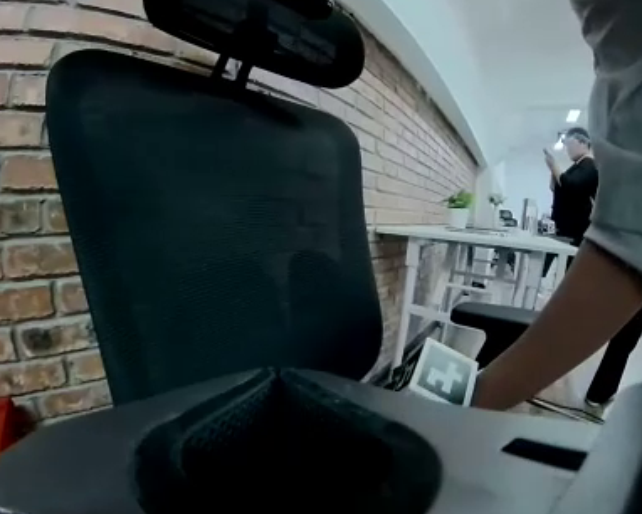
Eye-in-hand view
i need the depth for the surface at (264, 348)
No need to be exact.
0.35 meters or so.
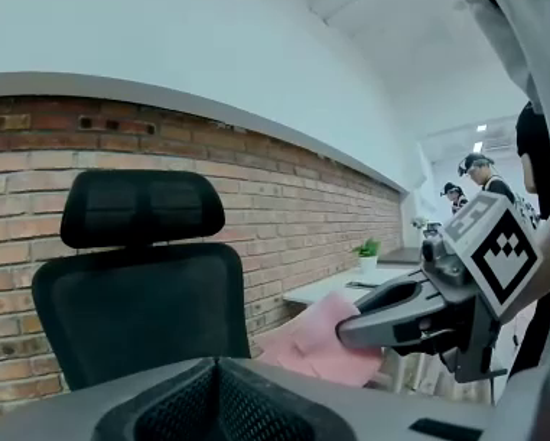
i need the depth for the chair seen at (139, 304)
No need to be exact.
0.41 meters or so.
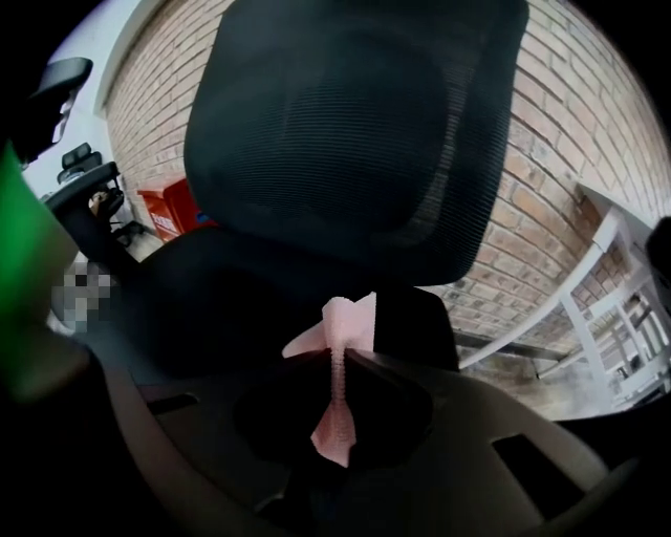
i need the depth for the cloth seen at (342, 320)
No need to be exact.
0.11 meters or so.
